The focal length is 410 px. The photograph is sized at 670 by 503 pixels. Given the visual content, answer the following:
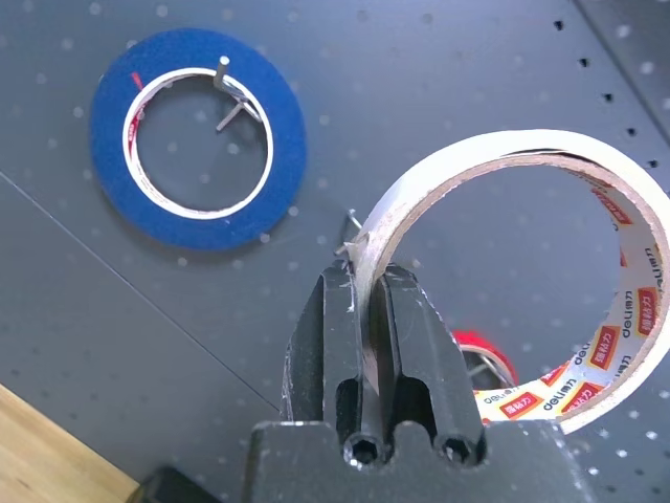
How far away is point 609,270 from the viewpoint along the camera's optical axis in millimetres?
259

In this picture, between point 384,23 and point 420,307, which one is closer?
point 420,307

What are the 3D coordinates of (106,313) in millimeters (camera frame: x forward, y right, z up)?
(267, -144, -41)

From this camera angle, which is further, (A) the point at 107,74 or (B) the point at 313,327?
(A) the point at 107,74

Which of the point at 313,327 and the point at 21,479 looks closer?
the point at 313,327

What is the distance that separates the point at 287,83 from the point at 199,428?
235mm

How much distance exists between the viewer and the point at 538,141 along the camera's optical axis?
9.6cm

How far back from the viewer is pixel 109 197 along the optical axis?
0.235 meters

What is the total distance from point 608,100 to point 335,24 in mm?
159

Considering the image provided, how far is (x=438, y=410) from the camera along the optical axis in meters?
0.070

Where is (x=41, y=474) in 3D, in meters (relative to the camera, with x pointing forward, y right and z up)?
(0.261, -0.183, -0.142)

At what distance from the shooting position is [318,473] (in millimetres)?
55

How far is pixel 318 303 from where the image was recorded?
0.313 feet

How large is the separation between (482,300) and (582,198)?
0.276ft

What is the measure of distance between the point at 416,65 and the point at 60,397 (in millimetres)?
313

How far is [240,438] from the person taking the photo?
0.291m

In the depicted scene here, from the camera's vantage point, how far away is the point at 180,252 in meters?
0.254
